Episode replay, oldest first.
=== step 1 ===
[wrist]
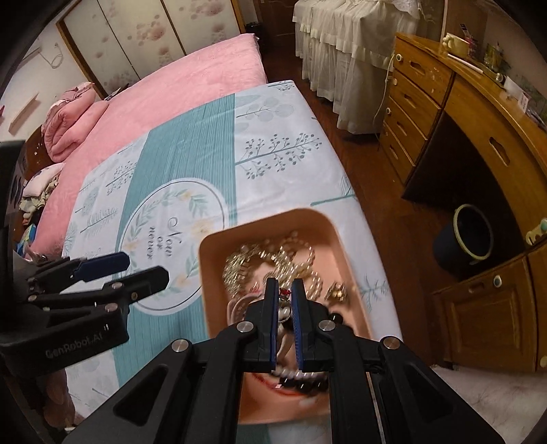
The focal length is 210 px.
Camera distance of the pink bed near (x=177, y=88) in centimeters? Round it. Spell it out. seventy-nine centimetres
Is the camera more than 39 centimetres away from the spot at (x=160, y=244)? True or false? false
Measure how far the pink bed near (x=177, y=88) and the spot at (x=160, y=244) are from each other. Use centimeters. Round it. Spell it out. one hundred centimetres
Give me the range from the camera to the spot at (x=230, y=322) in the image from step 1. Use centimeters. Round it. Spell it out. eighteen centimetres
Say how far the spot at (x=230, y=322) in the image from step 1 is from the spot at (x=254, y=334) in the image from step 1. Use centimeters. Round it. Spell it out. twelve centimetres
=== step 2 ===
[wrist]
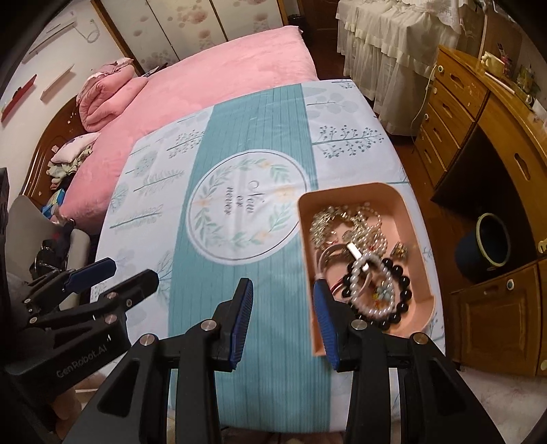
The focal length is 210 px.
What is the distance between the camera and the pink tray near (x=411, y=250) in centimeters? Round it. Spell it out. twenty-one centimetres
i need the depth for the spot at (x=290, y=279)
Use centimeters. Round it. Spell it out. twenty-six centimetres
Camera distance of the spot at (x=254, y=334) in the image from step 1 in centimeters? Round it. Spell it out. eight centimetres
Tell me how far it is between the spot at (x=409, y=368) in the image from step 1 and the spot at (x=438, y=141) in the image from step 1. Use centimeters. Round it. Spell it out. eighty-five centimetres
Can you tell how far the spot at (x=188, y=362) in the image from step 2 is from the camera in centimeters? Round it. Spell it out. six centimetres
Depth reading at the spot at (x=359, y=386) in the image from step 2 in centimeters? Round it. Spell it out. five centimetres
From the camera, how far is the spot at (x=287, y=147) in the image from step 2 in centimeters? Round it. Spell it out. thirty-four centimetres
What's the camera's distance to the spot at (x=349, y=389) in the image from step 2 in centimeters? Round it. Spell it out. nineteen centimetres
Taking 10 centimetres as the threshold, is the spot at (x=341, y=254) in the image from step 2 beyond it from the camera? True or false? true
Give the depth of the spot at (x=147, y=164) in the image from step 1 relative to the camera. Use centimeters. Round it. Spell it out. thirty-four centimetres
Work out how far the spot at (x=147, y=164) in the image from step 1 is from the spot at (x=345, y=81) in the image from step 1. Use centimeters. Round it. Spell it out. one hundred seven centimetres
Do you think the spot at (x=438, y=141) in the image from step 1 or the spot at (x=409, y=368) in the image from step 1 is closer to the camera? the spot at (x=409, y=368) in the image from step 1
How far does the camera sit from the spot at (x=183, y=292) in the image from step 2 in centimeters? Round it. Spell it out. twenty-eight centimetres
